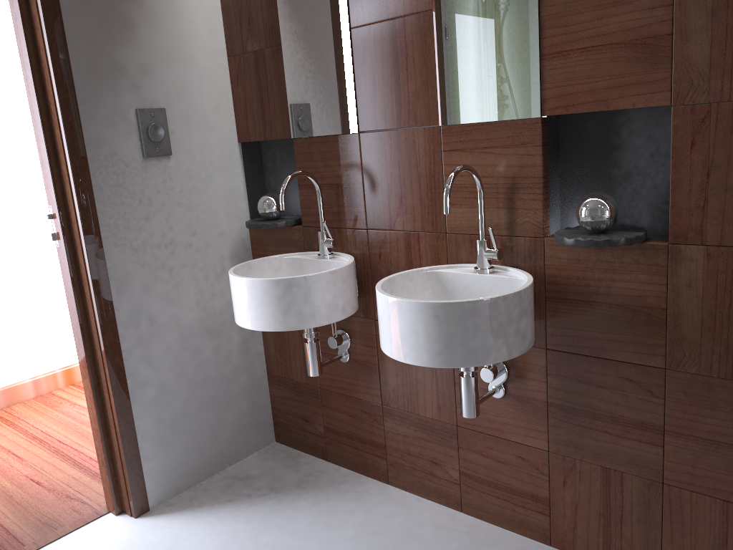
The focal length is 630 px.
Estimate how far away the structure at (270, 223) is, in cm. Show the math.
Edges: (245, 225), (301, 219)
True size ≈ 21.5 cm
Size in the image = √((301 − 245)² + (225 − 219)²) = 56 px
Depth = focal length × true size / size in the image = 630 × 21.5 / 56 = 241.9 cm
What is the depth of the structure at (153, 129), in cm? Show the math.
Edges: (150, 108), (157, 156)
True size ≈ 16.9 cm
Size in the image = √((157 − 150)² + (156 − 108)²) = 49 px
Depth = focal length × true size / size in the image = 630 × 16.9 / 49 = 217.3 cm
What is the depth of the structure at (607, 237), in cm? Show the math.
Edges: (554, 237), (646, 235)
True size ≈ 23.4 cm
Size in the image = √((646 − 554)² + (237 − 235)²) = 92 px
Depth = focal length × true size / size in the image = 630 × 23.4 / 92 = 160.2 cm
